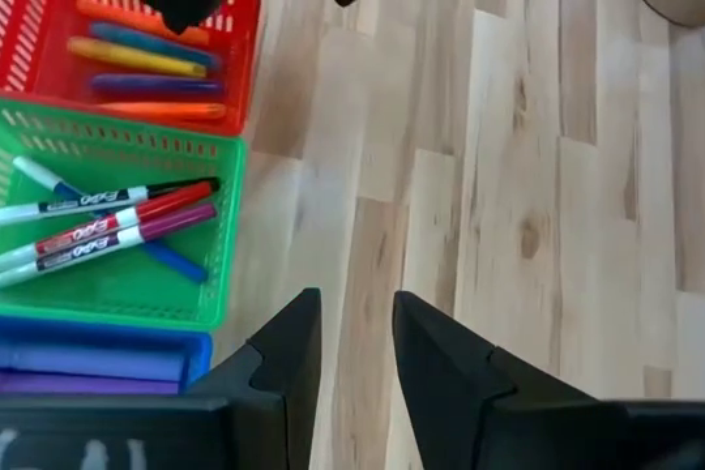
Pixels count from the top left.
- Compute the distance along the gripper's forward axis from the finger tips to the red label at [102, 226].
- roughly 14.1 cm
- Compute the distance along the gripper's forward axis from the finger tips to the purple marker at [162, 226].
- roughly 14.7 cm
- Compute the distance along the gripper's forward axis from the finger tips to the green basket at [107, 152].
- roughly 17.0 cm
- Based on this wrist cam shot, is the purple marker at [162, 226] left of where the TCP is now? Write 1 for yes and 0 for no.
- 1
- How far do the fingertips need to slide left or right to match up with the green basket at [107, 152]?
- 14.9 cm to the left
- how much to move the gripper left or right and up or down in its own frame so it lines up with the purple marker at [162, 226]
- 11.1 cm to the left, 2.5 cm down
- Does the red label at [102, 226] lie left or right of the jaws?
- left
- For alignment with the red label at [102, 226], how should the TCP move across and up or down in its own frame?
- 14.5 cm to the left, 2.3 cm down
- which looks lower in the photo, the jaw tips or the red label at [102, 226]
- the jaw tips
